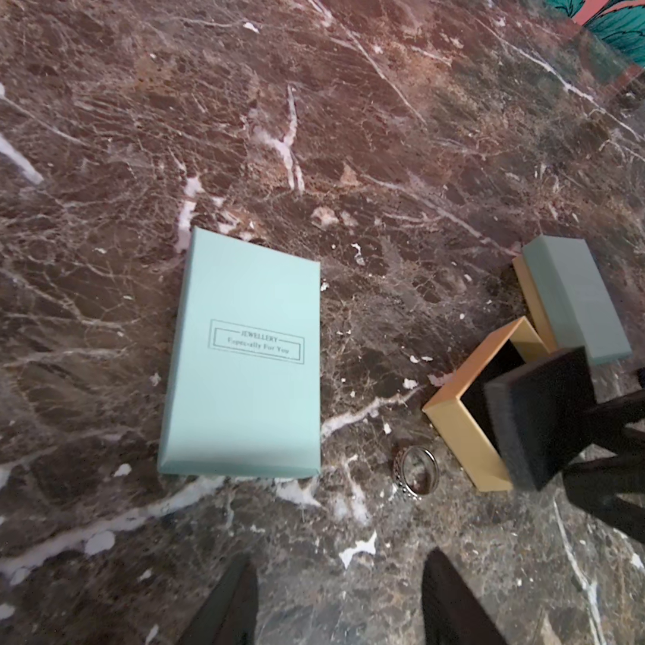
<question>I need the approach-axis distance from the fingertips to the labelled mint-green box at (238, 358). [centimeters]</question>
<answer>5.9 centimeters from the fingertips.</answer>
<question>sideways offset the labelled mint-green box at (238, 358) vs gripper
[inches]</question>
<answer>That's 1.3 inches to the left.</answer>
